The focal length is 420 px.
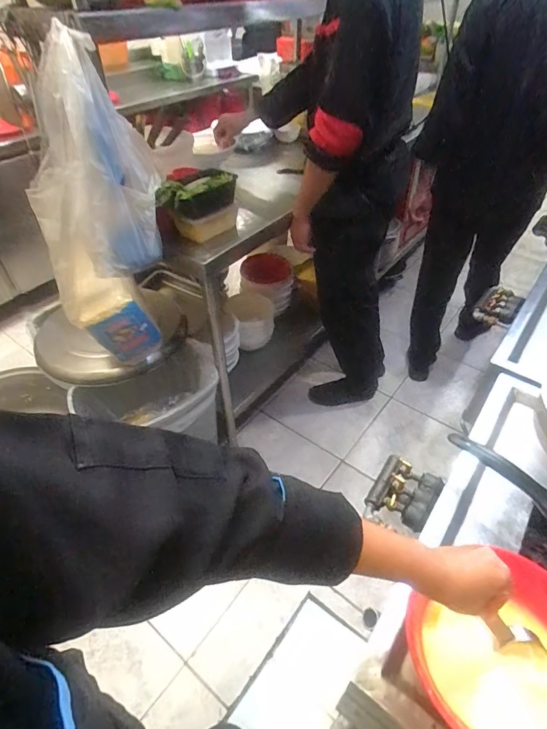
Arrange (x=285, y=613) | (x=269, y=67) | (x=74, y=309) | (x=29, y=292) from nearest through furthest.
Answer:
(x=74, y=309) < (x=285, y=613) < (x=269, y=67) < (x=29, y=292)

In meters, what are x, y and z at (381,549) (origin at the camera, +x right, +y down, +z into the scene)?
(0.102, 0.174, 0.394)

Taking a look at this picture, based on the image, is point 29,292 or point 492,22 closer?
point 492,22

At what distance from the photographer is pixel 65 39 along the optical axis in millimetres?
788

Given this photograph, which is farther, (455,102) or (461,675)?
(455,102)

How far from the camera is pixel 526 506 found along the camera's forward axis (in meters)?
0.642

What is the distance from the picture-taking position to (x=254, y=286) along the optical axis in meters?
1.824

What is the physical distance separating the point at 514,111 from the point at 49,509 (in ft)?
5.199

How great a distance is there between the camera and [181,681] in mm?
1096

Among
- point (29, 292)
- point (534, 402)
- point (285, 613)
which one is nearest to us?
point (534, 402)

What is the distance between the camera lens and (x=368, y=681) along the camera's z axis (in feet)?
1.552

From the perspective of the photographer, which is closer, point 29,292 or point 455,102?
point 455,102

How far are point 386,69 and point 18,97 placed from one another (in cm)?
91.4

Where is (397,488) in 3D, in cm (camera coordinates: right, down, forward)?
(21.0, 21.0, 71.0)

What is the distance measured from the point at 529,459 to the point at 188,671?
101.8cm

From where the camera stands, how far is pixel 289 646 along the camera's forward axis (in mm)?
1153

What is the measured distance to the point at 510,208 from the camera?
4.962ft

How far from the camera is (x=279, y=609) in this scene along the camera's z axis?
1215mm

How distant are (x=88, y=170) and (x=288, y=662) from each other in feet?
4.253

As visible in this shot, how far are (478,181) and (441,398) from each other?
82.6cm

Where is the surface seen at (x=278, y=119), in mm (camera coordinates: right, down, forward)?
(16, -750, 1283)

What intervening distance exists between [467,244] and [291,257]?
28.32 inches

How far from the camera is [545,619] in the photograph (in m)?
0.468
